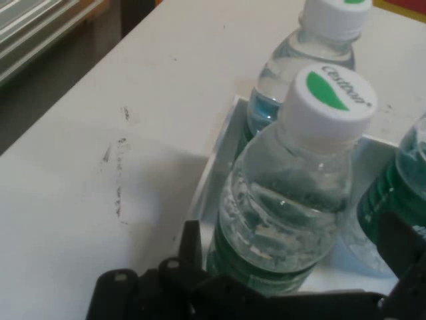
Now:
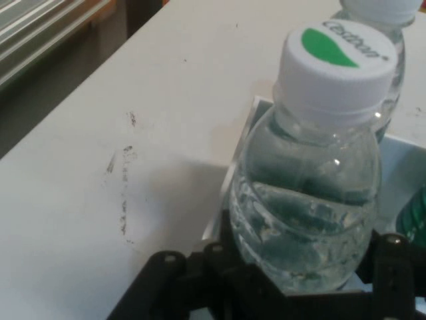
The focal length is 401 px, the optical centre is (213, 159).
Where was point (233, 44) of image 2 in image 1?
[219, 44]
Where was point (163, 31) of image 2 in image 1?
[154, 32]
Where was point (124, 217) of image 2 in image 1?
[118, 201]
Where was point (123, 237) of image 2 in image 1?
[118, 218]
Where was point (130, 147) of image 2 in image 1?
[124, 139]
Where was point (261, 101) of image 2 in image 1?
[239, 100]
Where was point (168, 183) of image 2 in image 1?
[158, 171]
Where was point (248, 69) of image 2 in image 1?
[233, 67]
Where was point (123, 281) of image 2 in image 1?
[118, 256]
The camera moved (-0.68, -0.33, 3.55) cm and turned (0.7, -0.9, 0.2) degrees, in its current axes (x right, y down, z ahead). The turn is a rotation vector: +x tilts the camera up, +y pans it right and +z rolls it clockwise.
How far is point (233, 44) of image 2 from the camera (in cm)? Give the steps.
Same point in image 1: (219, 44)
Lens distortion: small
Without the rotation = (219, 44) rotated by (-0.7, 0.9, -0.2) degrees = (225, 49)
Disparity in x = 225 − 233 = -8 px, too small to triangulate
Depth ≈ 45.1 cm
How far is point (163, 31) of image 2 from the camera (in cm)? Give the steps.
Same point in image 1: (154, 32)
Lens distortion: small
Without the rotation = (154, 32) rotated by (-0.7, 0.9, -0.2) degrees = (160, 38)
Disparity in y = 38 − 31 = 7 px, too small to triangulate
Depth ≈ 44.7 cm
